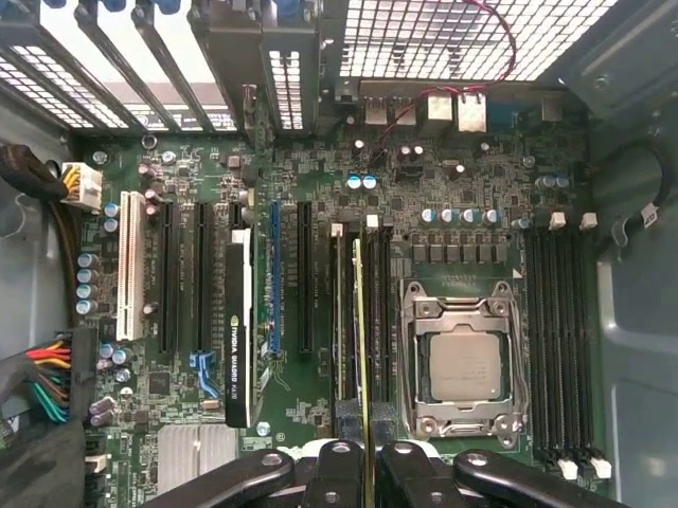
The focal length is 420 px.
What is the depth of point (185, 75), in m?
0.19
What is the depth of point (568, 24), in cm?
18.3
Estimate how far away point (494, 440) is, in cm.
25.5
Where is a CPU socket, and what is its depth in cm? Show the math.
Pixel: (462, 383)
Endpoints: (463, 297), (463, 436)
Apparent span = 436 - 297 = 139 px
Physical span ≈ 8.3 cm
Depth = focal length × physical span / apparent span = 420 × 8.3 / 139 = 25.1 cm
